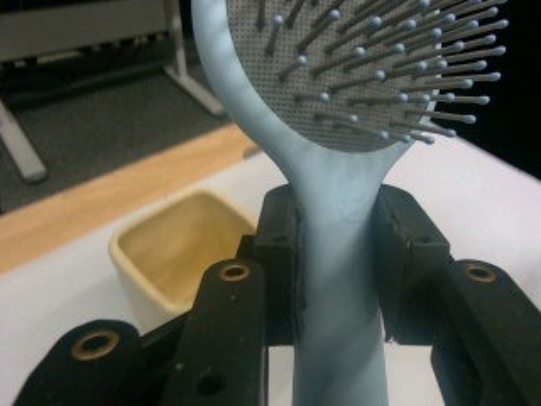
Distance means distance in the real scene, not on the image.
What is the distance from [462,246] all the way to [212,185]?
293 millimetres

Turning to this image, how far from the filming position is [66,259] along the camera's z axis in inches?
14.14

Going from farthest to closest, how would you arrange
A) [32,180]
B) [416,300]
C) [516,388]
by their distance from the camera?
[32,180] → [416,300] → [516,388]

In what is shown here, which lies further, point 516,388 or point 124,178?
point 124,178

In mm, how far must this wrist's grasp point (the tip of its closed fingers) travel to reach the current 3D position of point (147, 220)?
175

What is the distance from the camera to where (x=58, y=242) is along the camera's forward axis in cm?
39.7

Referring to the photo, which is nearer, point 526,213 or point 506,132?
point 526,213

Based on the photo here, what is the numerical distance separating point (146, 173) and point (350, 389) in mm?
436

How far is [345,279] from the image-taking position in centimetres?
8.8

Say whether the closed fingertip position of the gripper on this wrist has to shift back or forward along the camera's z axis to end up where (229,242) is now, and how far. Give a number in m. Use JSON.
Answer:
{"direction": "forward", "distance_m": 0.180}

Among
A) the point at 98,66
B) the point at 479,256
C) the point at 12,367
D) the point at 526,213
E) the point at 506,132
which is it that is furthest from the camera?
the point at 98,66

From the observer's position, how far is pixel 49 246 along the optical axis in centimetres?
39.3

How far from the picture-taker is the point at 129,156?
1.490m

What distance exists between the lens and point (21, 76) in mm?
1843

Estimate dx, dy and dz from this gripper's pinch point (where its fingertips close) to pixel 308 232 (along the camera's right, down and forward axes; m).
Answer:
(-0.010, -0.001, -0.025)

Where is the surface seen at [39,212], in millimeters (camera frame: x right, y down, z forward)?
(-254, 10, 426)

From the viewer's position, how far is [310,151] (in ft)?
0.274

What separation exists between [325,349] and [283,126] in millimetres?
54

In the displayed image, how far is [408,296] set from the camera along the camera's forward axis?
71mm

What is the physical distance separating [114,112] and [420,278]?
5.990ft

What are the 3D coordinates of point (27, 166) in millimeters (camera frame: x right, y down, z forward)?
(-858, -129, 1373)

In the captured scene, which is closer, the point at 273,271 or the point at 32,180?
the point at 273,271

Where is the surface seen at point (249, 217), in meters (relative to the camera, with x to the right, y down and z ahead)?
(-0.014, 0.010, 0.257)

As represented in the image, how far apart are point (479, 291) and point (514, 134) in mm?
808

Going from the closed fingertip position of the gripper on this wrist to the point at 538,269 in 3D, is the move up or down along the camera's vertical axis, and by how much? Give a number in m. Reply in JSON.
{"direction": "down", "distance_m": 0.065}

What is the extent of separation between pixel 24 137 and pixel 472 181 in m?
1.601

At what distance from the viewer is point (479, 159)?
0.501 metres
